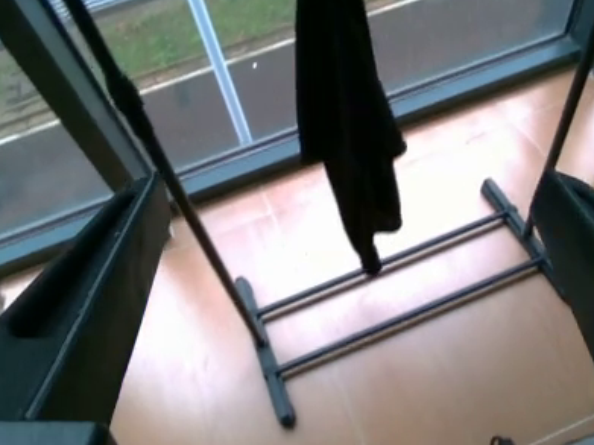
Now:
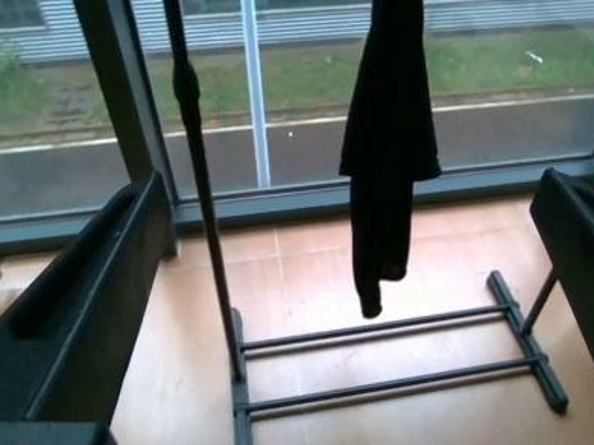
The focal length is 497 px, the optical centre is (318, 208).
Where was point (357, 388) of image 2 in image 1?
[377, 326]
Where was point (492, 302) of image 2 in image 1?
[490, 211]
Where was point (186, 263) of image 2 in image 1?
[182, 242]
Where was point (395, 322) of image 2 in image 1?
[400, 253]
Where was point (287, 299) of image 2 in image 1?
[290, 255]
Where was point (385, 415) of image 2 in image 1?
[408, 345]
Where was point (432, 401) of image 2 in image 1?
[450, 321]
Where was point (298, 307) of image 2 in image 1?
[302, 260]
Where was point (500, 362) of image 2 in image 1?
[508, 269]
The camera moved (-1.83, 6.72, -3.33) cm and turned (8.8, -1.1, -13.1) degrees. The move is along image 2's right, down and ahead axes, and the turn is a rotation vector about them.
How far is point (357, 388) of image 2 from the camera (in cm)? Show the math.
Match in image 1: (377, 326)
Lens distortion: small
Corrected for the turn = (377, 326) rotated by (-8.8, 1.1, 13.1) degrees = (351, 422)
Shift in y = 422 − 388 = 34 px
Pixels from centre = 422 − 208 = 214 px
Depth = (focal length × move down − pixels from centre × move ahead) ÷ shift = (497 × 6.72 − 214 × (-3.33)) ÷ 34 = (3339.84 − (-712.62)) ÷ 34 = 4052.46 ÷ 34 = 119.2 cm
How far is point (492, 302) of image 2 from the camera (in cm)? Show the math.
Match in image 1: (490, 211)
Lens distortion: small
Corrected for the turn = (490, 211) rotated by (-8.8, 1.1, 13.1) degrees = (490, 329)
Shift in y = 329 − 302 = 27 px
Pixels from centre = 329 − 208 = 121 px
Depth = (focal length × move down − pixels from centre × move ahead) ÷ shift = (497 × 6.72 − 121 × (-3.33)) ÷ 27 = (3339.84 − (-402.93)) ÷ 27 = 3742.77 ÷ 27 = 138.6 cm
